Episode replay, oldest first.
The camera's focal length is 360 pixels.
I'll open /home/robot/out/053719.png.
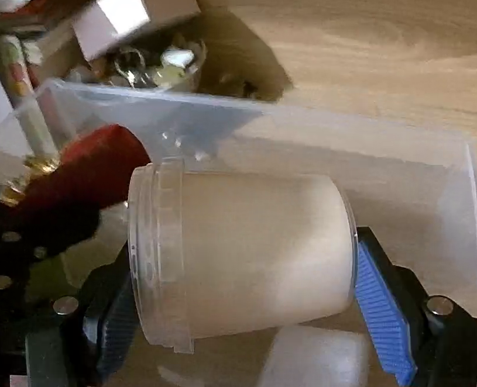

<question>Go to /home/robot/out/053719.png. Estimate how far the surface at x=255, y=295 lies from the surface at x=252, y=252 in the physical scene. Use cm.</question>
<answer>1.3</answer>
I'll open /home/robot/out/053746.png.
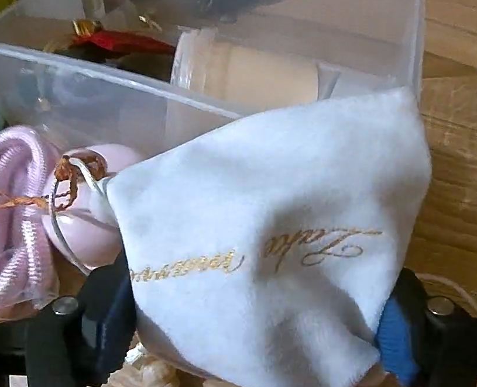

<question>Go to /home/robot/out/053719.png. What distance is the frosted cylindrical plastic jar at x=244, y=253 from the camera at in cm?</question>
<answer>9.9</answer>
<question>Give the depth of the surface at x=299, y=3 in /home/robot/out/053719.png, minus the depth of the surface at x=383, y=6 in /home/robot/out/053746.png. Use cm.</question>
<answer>4.2</answer>
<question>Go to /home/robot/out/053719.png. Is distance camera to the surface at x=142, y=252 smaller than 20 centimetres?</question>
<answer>yes</answer>
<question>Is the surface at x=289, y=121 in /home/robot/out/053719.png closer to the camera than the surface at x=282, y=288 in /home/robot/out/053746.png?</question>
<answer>no</answer>
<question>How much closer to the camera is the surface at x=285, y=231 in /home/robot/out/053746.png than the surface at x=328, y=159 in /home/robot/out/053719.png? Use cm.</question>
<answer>9.4</answer>
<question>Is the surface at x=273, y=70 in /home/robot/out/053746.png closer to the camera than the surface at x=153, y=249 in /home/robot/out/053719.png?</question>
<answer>no</answer>
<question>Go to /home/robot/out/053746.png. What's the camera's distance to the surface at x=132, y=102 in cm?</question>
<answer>14.2</answer>
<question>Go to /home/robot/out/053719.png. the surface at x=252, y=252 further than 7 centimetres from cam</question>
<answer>yes</answer>
